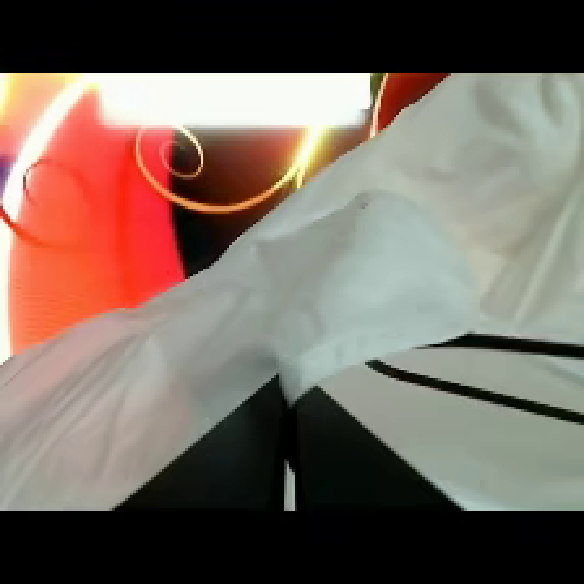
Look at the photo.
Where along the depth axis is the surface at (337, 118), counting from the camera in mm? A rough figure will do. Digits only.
382
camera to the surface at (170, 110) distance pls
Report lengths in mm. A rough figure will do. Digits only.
350
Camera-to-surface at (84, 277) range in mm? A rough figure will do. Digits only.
332
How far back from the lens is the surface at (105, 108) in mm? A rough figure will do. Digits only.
338
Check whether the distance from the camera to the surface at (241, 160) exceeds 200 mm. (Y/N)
Y
